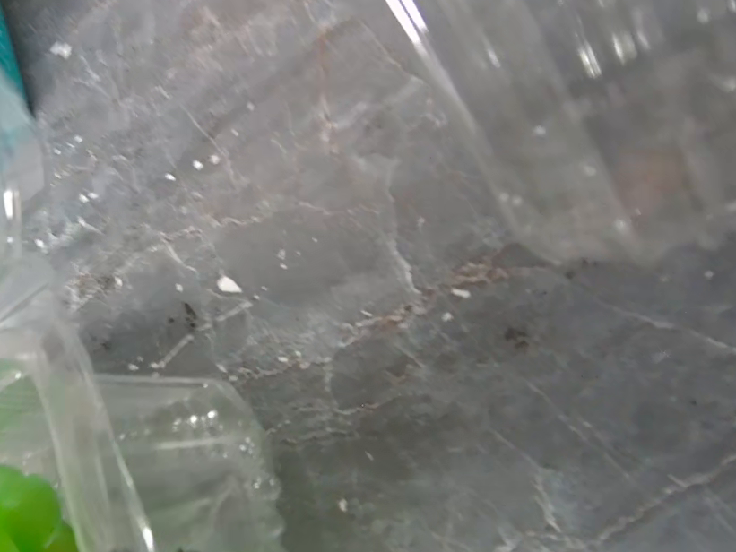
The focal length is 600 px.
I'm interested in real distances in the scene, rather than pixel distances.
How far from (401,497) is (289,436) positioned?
3.7 cm

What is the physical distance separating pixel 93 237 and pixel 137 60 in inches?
2.95

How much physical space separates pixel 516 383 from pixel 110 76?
0.193m

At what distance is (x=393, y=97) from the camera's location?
203mm

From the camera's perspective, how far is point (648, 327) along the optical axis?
176mm

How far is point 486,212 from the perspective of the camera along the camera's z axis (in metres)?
0.191

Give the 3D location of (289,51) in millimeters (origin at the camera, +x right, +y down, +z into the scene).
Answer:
(-29, -76, 218)

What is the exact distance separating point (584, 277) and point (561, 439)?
0.127ft

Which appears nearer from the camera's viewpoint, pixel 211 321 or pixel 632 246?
pixel 632 246

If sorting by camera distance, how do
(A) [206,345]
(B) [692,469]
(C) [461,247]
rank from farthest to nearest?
(A) [206,345] → (C) [461,247] → (B) [692,469]

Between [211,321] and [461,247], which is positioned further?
[211,321]

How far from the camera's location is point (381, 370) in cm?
19.4

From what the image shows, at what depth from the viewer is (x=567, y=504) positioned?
6.95 inches

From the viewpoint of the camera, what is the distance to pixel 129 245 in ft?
0.754

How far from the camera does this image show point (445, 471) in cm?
18.5

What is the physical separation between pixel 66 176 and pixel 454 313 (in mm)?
174

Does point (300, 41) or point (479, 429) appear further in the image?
point (300, 41)

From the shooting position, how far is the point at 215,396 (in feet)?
0.679

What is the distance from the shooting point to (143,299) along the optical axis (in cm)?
22.5

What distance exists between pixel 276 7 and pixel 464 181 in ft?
0.307

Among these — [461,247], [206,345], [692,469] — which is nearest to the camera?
[692,469]

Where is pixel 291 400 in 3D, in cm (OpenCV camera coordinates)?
(-2.6, 3.7, 20.1)

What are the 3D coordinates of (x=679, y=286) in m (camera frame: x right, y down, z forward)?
(0.068, 0.001, 0.176)
